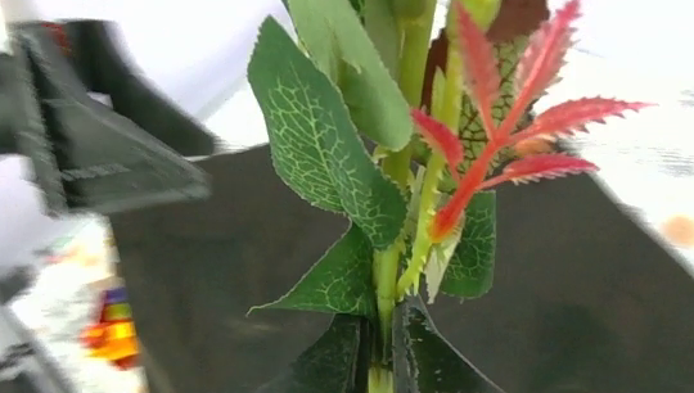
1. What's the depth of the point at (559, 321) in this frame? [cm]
50.4 cm
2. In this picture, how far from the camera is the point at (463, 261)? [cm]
12.4 cm
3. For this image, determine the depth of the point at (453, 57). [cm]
9.6 cm
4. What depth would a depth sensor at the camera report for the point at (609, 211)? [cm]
55.9 cm
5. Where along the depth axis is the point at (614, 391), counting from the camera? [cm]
45.4 cm
